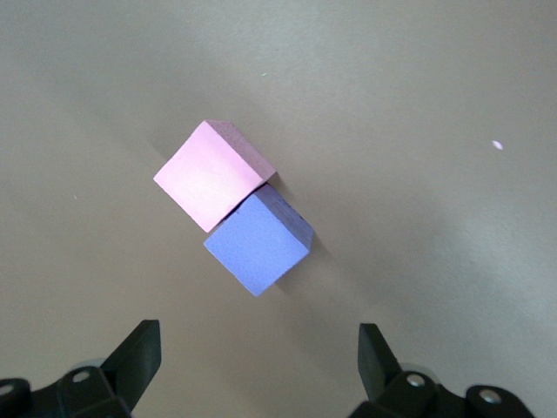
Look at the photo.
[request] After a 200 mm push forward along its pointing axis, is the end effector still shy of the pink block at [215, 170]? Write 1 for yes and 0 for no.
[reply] 0
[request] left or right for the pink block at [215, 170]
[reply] left
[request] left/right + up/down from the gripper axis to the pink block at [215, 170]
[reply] left 38 mm and up 86 mm
